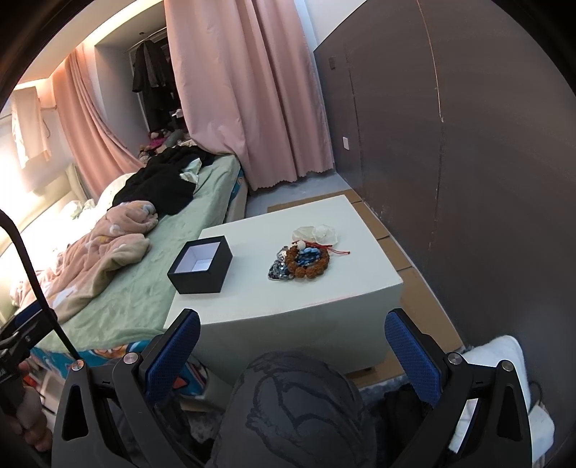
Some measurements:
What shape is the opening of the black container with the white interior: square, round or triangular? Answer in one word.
Square
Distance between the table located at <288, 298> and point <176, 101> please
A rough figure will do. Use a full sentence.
The Euclidean distance from the table located at <288, 298> to point <176, 101> measures 266 cm.
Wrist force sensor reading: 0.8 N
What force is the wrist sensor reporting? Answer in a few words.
0.8 N
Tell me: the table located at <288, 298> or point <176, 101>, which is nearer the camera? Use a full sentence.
In the depth comparison of the table located at <288, 298> and point <176, 101>, the closer one is the table located at <288, 298>.
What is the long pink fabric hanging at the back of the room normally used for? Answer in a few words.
Covering a window or doorway
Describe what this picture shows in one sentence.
A gripper faces a white table holding a black open box and a small pile of beaded and braided items, with a bed covered in clothes on the left, pink curtains behind and dark panels on the right.
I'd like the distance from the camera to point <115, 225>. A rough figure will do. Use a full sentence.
The estimated depth of point <115, 225> from the camera is 61 cm.
